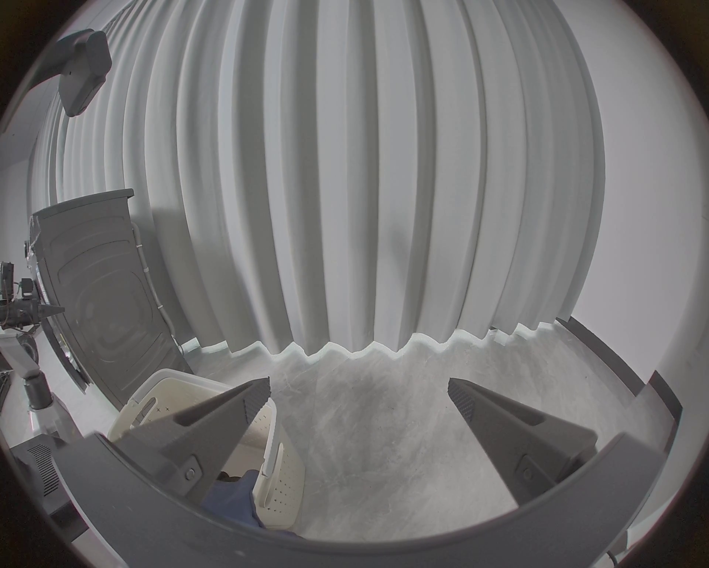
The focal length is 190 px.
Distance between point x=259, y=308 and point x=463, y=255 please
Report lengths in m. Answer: 0.840 m.
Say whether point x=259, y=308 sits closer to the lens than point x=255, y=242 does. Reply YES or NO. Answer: NO.
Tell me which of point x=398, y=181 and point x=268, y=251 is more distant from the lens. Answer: Point x=268, y=251.
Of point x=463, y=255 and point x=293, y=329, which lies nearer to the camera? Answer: Point x=463, y=255.
